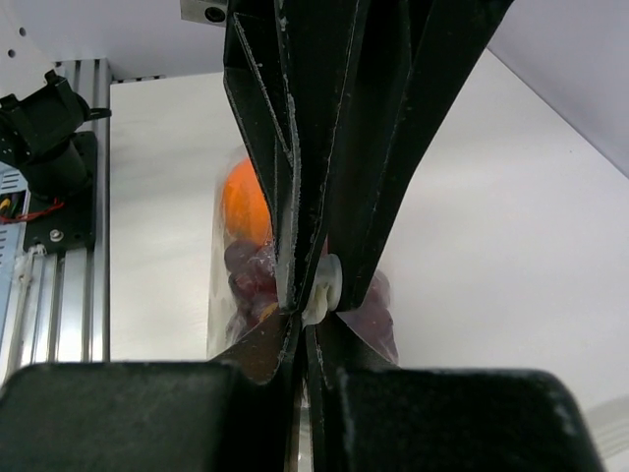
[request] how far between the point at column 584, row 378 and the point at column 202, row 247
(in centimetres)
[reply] 41.5 centimetres
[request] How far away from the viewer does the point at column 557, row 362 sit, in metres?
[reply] 0.378 metres
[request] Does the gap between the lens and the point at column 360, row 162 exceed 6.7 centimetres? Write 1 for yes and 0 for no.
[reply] 1
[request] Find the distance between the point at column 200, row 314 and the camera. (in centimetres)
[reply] 38.9 centimetres
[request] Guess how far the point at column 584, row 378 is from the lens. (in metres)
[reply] 0.370 metres
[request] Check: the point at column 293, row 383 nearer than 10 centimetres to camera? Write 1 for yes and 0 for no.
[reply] 1
